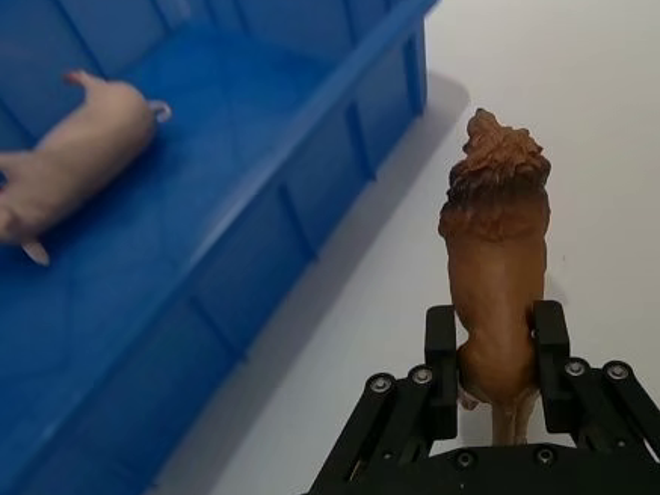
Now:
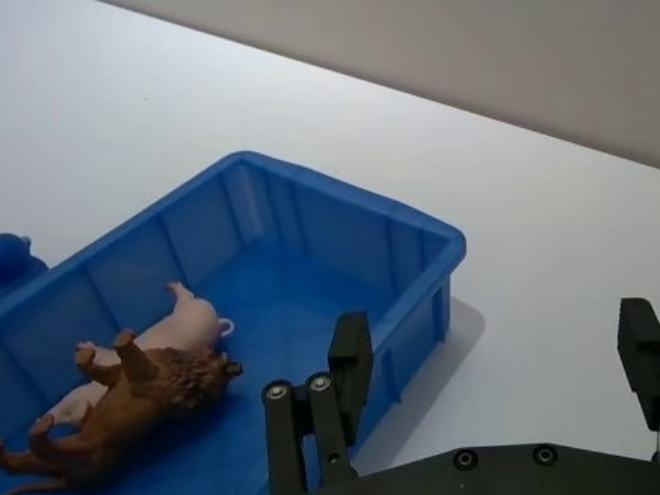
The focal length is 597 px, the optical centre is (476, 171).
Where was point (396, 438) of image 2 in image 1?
[372, 223]
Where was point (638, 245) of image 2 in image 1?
[640, 8]
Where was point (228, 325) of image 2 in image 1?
[163, 108]
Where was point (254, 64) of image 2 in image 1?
out of view
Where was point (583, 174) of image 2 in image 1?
out of view
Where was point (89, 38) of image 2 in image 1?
out of view
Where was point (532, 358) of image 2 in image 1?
[526, 128]
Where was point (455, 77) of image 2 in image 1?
out of view
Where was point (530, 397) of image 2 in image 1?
hidden
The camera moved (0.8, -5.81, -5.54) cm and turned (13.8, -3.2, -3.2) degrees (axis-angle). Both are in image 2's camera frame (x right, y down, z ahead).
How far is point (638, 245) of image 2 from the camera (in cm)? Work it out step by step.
Match in image 1: (640, 8)
Lens distortion: small
Corrected for the turn = (640, 8) rotated by (-13.8, 3.2, 3.2) degrees = (675, 164)
Shift in y = 164 - 245 = -81 px
Pixels from centre = 164 - 171 = -7 px
Depth = (focal length * move down - pixels from centre * move ahead) / shift = (597 * (-5.81) - (-7) * (-5.54)) / (-81) = (-3468.57 - 38.78) / (-81) = -3507.35 / (-81) = 43.3 cm
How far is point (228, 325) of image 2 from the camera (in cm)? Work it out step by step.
Match in image 1: (163, 108)
Lens distortion: small
Corrected for the turn = (163, 108) rotated by (-13.8, 3.2, 3.2) degrees = (204, 236)
Shift in y = 236 - 325 = -89 px
Pixels from centre = 236 - 171 = 65 px
Depth = (focal length * move down - pixels from centre * move ahead) / shift = (597 * (-5.81) - 65 * (-5.54)) / (-89) = (-3468.57 - (-360.1)) / (-89) = -3108.47 / (-89) = 34.9 cm
